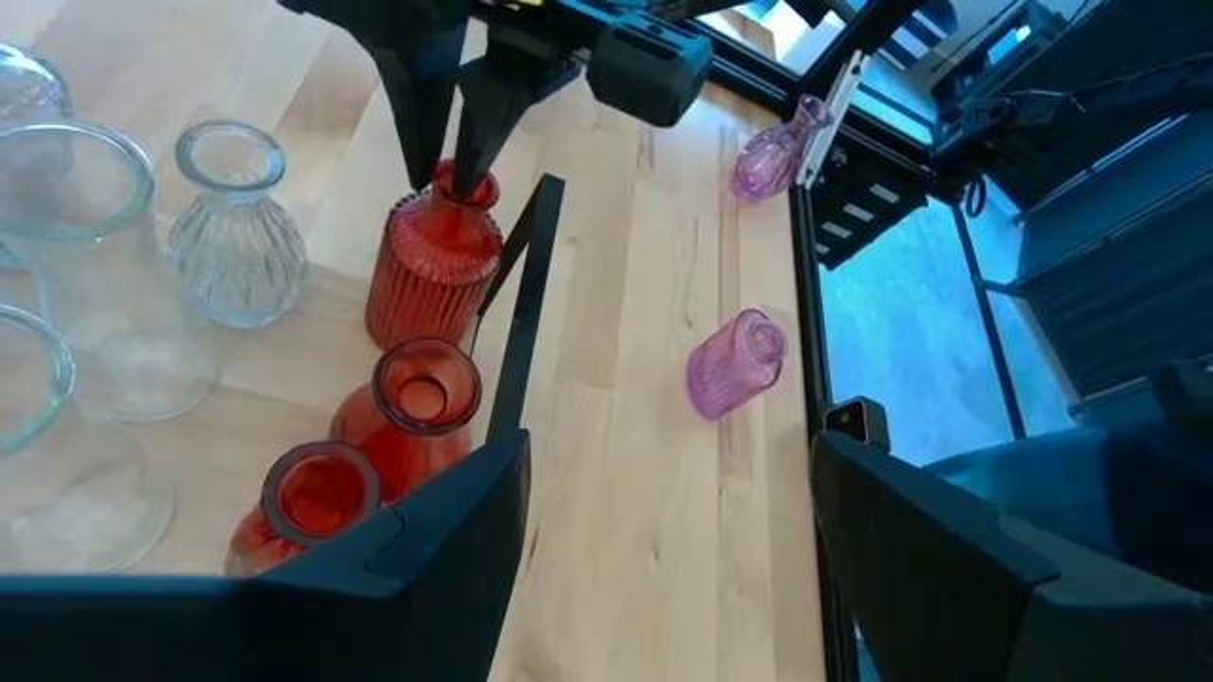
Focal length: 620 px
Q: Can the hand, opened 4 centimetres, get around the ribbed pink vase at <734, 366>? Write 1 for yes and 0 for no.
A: 0
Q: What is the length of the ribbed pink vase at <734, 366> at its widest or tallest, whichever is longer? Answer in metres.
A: I make the ribbed pink vase at <734, 366> about 0.090 metres.
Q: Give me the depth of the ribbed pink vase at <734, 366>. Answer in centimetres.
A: It's 44.9 centimetres away.
